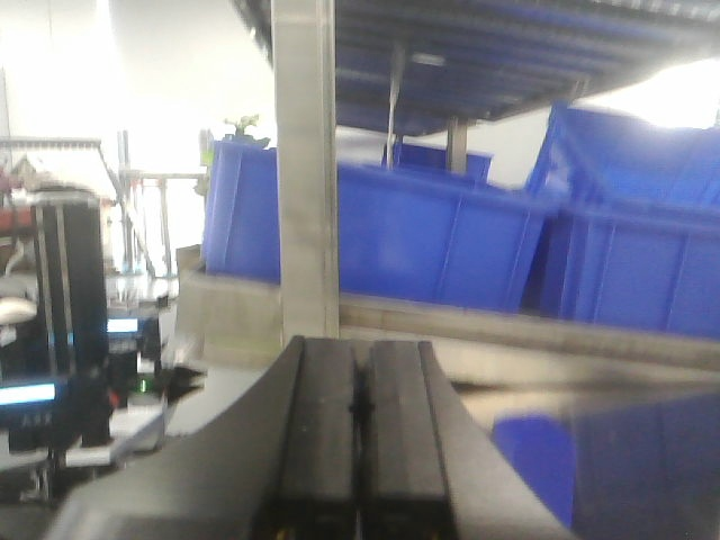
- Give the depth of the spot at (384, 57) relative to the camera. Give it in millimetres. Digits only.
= 1445
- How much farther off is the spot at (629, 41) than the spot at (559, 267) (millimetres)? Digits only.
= 444
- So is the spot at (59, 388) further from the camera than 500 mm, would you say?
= Yes
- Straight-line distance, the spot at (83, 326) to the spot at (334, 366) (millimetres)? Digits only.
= 1295
